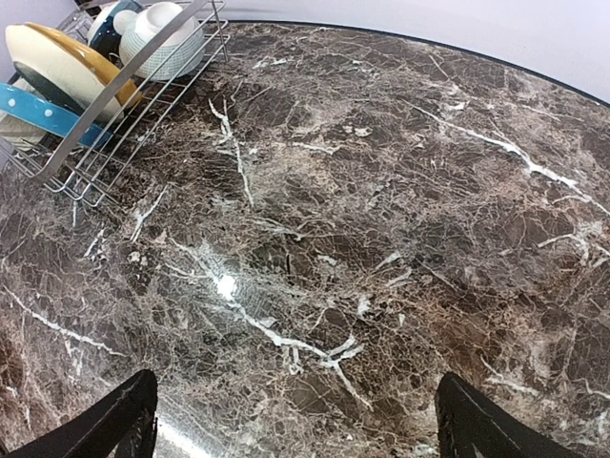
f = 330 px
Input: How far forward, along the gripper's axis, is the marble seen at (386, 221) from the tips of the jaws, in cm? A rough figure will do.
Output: 18 cm
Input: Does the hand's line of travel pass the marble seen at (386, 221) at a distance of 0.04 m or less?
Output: No
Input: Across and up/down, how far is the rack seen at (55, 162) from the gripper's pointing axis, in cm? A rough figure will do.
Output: Left by 21 cm and up by 4 cm
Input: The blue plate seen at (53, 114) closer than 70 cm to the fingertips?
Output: Yes
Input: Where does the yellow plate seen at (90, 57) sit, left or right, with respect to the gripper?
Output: Left
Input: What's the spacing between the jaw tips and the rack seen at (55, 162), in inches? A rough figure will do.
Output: 11 in
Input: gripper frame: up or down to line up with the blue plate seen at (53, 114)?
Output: Up
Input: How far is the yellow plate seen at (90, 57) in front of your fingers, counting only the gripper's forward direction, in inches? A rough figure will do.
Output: 9 in
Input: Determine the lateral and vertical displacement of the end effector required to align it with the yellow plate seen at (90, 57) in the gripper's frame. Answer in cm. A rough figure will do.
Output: Left by 21 cm and up by 13 cm
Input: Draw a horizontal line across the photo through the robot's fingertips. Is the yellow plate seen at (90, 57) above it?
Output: Yes
